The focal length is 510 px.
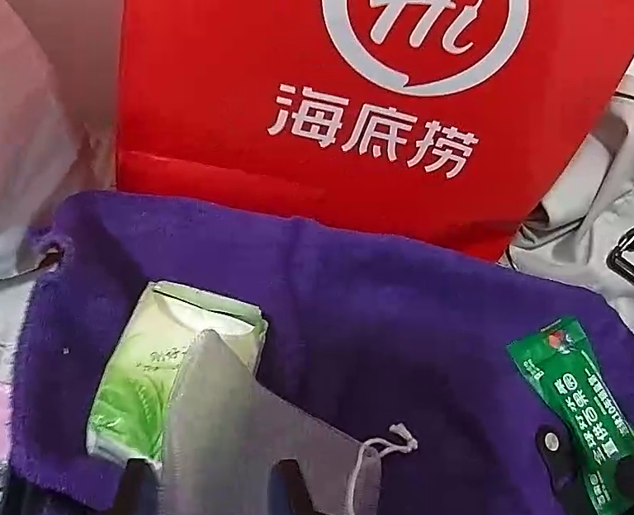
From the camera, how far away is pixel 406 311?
269mm

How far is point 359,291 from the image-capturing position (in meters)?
0.256

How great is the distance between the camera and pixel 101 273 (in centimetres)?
19.1

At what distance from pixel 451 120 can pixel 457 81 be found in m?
0.020

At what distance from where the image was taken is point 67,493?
0.137 m

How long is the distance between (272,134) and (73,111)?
10.0 cm

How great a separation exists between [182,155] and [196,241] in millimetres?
41

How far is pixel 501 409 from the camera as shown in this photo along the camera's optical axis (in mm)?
257

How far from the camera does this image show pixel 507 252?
13.97 inches

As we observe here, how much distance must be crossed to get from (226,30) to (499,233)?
184mm

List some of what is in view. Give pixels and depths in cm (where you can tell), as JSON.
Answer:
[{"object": "purple towel", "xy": [385, 335], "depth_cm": 25.5}, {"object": "grey mesh drawstring pouch", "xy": [229, 475]}, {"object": "green tissue pack", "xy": [163, 351], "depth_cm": 17.8}, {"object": "green sachet", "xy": [584, 418], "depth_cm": 26.4}]

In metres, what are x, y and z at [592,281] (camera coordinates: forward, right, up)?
(0.308, 0.188, -0.008)

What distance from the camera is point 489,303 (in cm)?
28.8

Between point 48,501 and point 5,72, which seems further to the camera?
point 5,72

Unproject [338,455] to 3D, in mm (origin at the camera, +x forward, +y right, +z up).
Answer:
(194, 11, -78)

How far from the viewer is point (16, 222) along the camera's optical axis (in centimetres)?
19.4

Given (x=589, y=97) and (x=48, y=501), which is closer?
(x=48, y=501)
